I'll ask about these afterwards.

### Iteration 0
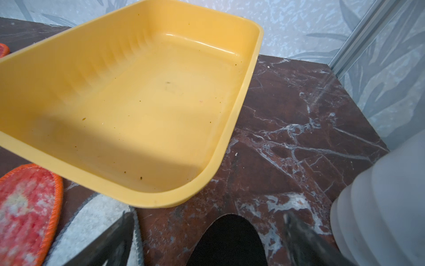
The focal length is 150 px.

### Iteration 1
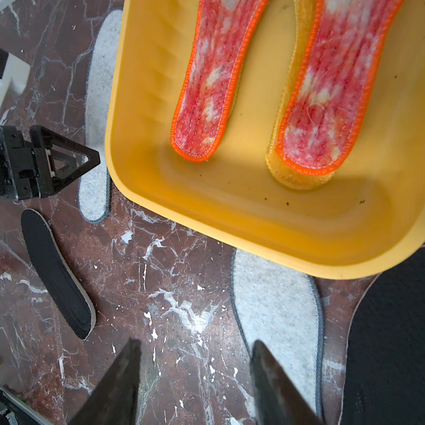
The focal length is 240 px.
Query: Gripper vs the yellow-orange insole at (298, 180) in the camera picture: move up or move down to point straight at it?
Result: up
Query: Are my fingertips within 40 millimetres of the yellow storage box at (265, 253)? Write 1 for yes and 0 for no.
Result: 0
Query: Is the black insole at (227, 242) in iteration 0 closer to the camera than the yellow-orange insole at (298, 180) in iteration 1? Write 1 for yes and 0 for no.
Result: 1
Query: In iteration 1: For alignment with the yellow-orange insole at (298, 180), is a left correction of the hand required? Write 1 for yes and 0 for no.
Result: 0
